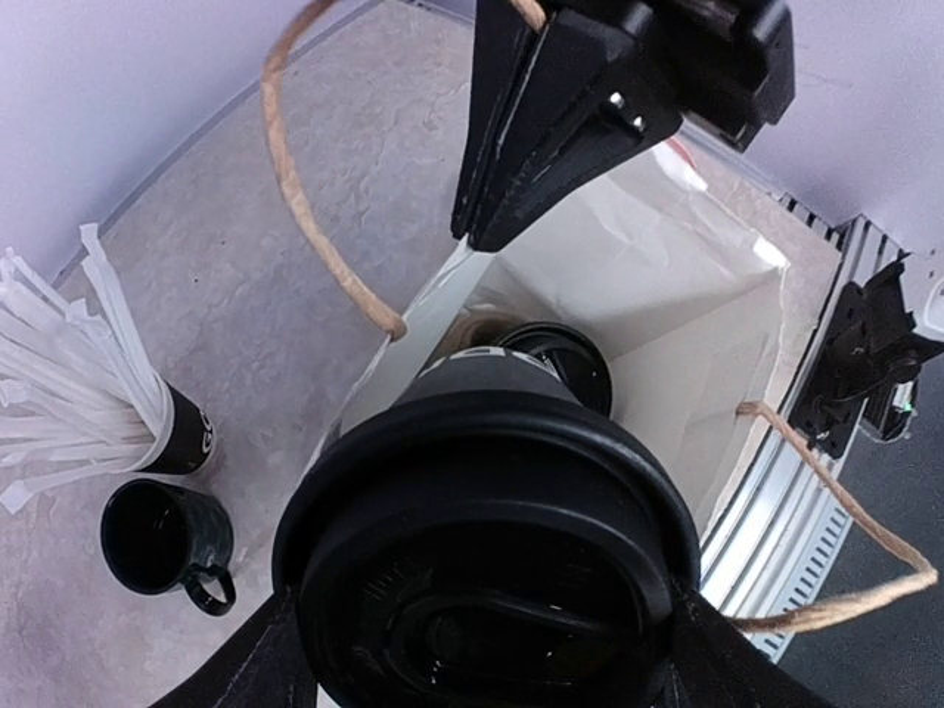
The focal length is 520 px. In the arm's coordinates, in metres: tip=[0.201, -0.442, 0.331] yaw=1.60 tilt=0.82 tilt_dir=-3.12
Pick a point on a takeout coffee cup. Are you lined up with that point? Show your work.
Takeout coffee cup: pixel (487, 559)
Going straight down, the gripper lands at: (479, 612)
Error right in the picture ≈ 0.001 m
Error up in the picture ≈ 0.011 m
Picture right, in the arm's axes = (cos(yaw), sin(yaw)) = (cos(1.60), sin(1.60)) = (-0.029, 1.000)
Picture up, in the arm's axes = (-sin(yaw), cos(yaw)) = (-1.000, -0.029)
Move = error right · picture right + error up · picture up = 0.001 · (-0.029, 1.000) + 0.011 · (-1.000, -0.029) = (-0.011, 0.001) m
Target = tip + move = (0.201, -0.442) + (-0.011, 0.001) = (0.190, -0.441) m
Length of the move = √((-0.011)² + 0.001²) = 0.011 m
Lined up (within 0.02 m)? 0.011 < 0.02, so yes
